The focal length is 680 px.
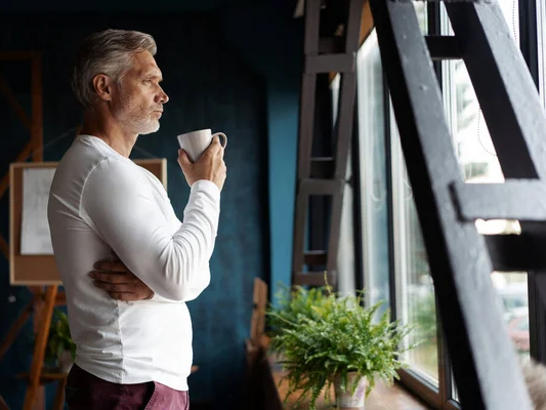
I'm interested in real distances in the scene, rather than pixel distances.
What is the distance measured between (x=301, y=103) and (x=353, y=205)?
36.7 inches

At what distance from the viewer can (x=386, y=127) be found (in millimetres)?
3114

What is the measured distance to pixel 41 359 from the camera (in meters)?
3.84

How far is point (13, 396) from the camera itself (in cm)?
505

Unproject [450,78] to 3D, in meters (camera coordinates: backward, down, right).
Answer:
(-2.38, -0.44, 0.62)

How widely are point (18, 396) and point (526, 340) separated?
4.33 metres

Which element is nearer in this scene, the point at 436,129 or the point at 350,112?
the point at 436,129

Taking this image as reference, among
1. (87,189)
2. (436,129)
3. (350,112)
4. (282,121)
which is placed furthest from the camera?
(282,121)

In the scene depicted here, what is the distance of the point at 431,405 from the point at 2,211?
144 inches

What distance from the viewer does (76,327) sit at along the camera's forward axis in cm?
122

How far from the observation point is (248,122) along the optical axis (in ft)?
17.3

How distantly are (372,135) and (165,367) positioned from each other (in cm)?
268

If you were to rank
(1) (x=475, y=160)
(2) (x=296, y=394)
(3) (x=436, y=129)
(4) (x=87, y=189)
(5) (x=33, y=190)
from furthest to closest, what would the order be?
(5) (x=33, y=190) → (2) (x=296, y=394) → (1) (x=475, y=160) → (4) (x=87, y=189) → (3) (x=436, y=129)

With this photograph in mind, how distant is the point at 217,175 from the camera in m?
1.28

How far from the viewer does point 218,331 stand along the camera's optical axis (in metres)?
5.21

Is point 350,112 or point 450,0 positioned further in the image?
point 350,112

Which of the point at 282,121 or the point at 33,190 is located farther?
the point at 282,121

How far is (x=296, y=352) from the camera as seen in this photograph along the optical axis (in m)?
2.44

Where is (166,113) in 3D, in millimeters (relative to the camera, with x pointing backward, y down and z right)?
(-5182, -696, -809)

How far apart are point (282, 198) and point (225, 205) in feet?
1.45

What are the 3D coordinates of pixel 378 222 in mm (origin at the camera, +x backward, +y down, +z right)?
(-3546, 93, 548)

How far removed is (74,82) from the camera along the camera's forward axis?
1316 mm

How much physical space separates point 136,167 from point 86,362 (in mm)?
353
